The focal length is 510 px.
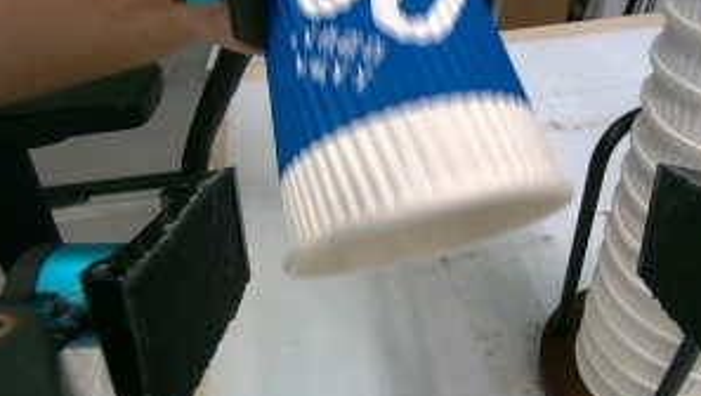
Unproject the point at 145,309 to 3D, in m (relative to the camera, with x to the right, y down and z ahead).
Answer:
(-0.026, 0.015, 0.068)

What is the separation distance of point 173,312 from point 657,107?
14.7 cm

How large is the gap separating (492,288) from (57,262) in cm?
25.1

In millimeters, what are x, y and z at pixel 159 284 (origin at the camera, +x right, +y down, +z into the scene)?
(-26, 12, 72)

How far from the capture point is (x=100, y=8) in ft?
1.023

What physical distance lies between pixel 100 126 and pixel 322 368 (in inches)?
10.73

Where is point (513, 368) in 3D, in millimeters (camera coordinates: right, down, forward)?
(82, 86, 248)

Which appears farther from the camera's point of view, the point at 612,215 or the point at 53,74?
the point at 53,74

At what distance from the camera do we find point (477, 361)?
10.00 inches

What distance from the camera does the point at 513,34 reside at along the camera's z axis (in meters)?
0.610

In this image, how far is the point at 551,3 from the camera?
199.2cm

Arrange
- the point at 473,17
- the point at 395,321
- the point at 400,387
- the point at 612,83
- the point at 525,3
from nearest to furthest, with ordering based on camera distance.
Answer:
the point at 473,17
the point at 400,387
the point at 395,321
the point at 612,83
the point at 525,3

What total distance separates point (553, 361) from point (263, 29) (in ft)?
0.646

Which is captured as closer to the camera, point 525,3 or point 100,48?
point 100,48

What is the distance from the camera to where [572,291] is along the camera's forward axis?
0.228m

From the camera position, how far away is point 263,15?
0.450 feet

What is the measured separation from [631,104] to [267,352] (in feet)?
1.261

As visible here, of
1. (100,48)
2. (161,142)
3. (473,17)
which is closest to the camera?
(473,17)

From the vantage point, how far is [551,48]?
563 mm

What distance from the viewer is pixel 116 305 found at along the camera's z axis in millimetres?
66

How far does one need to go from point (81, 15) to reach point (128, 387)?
0.307 meters

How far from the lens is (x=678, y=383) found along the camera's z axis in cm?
16.3

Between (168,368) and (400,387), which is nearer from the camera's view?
(168,368)
